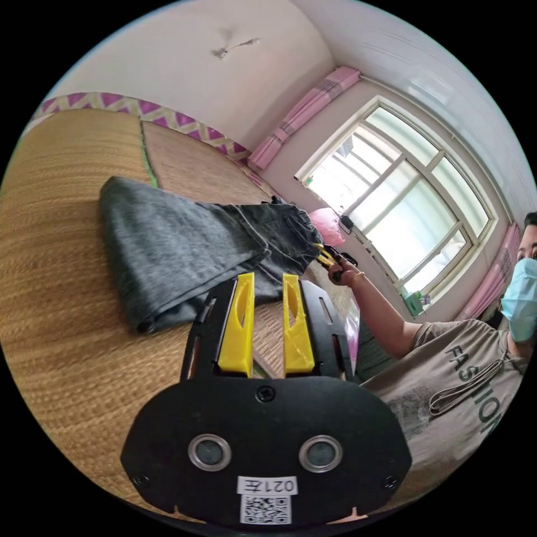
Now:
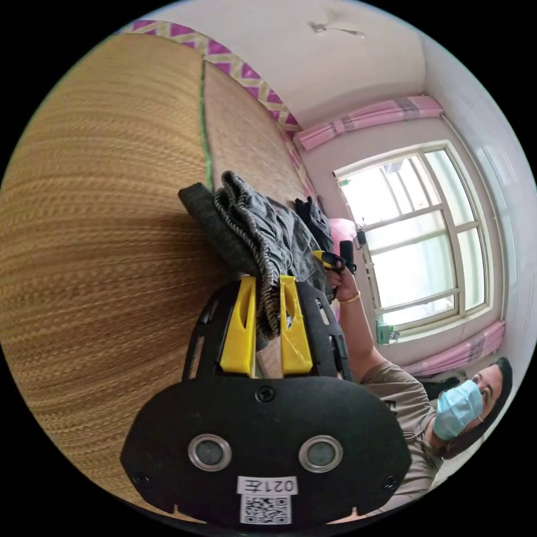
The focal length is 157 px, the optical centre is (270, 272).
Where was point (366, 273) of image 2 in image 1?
[367, 253]
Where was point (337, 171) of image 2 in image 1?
[297, 174]
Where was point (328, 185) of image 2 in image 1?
[295, 190]
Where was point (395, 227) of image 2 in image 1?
[372, 198]
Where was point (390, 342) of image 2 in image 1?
[424, 308]
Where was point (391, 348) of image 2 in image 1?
[429, 313]
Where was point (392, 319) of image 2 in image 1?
[415, 285]
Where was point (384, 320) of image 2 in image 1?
[407, 290]
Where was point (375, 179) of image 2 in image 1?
[334, 166]
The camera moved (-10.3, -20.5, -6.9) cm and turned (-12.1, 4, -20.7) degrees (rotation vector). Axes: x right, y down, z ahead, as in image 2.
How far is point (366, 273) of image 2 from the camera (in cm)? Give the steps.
Match in image 1: (367, 253)
Lens distortion: too large to triangulate
Depth ≈ 199.2 cm
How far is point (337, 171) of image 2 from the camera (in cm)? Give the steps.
Match in image 1: (297, 174)
Lens distortion: too large to triangulate
Depth ≈ 185.7 cm
